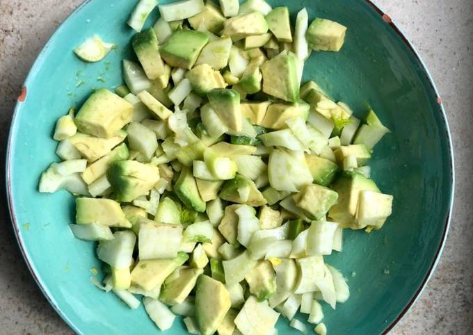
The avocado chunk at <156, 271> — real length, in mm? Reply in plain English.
close to 31 mm
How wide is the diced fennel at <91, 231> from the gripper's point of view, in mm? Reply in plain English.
Maybe 9 mm.
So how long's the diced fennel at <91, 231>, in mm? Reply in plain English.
close to 21 mm
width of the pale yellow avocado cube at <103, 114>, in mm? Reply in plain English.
Around 24 mm across.
